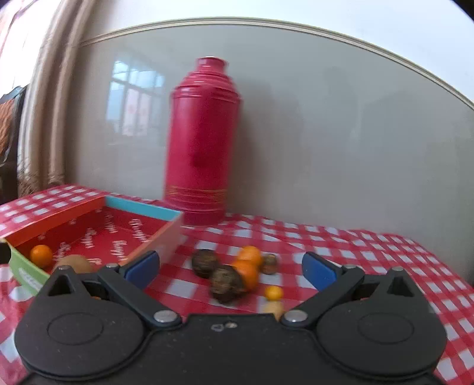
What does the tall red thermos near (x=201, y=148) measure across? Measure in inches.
about 5.2 in

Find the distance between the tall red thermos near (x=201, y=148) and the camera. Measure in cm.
about 38.8 cm

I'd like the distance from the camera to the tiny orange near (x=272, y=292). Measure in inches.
about 9.5 in

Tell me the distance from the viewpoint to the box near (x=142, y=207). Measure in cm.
about 35.8 cm

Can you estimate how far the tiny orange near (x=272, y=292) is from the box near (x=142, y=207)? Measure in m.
about 0.252 m

